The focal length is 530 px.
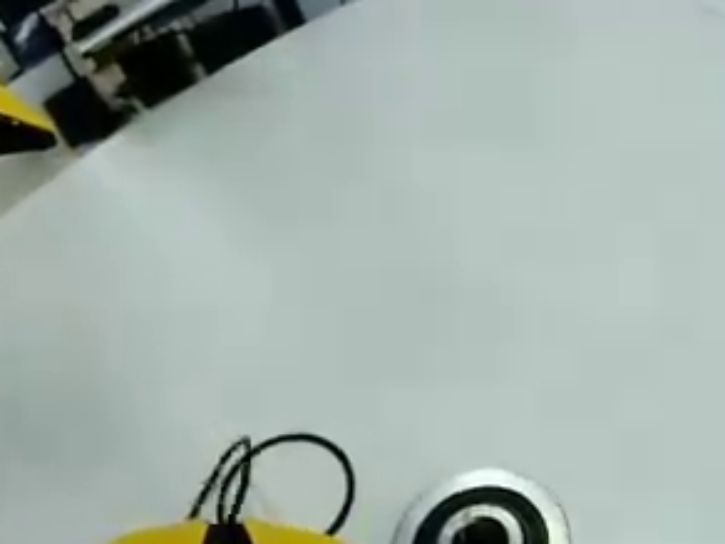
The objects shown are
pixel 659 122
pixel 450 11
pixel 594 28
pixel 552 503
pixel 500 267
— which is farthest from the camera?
pixel 450 11

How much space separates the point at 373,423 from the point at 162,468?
76 mm

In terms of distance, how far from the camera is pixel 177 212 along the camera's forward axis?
312mm

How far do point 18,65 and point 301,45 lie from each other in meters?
3.401

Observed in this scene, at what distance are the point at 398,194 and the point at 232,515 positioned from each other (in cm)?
16.7

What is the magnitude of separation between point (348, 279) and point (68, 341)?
0.497 ft

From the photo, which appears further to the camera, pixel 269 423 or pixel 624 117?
pixel 624 117

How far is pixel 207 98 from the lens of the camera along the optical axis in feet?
1.609

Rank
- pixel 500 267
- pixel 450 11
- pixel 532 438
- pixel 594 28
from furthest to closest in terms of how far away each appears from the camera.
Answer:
pixel 450 11
pixel 594 28
pixel 500 267
pixel 532 438

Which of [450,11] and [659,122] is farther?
[450,11]

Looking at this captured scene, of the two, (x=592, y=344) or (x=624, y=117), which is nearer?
(x=592, y=344)

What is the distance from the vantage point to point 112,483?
16.5cm

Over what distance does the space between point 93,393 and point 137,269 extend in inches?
3.57

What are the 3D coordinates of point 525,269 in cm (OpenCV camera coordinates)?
(6.3, -0.1, 19.4)

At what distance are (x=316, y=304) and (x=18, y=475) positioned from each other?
0.489ft

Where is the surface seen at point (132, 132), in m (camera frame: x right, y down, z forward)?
(-0.232, -0.146, 0.490)

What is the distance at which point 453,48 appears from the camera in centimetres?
39.0

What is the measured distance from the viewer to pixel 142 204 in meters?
0.340

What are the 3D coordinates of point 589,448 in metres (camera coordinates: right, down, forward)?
(0.067, 0.049, 0.135)

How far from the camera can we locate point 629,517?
116 mm

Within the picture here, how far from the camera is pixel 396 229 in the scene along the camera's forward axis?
9.25 inches

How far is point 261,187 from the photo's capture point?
11.96 inches

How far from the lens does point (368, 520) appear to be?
0.137 metres
